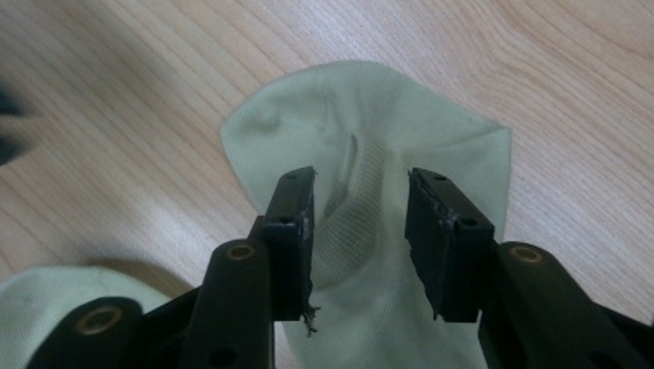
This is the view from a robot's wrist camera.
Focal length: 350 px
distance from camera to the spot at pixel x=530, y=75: 132 mm.
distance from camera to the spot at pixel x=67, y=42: 138 mm.
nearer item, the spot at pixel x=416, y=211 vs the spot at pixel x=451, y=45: The spot at pixel x=416, y=211.
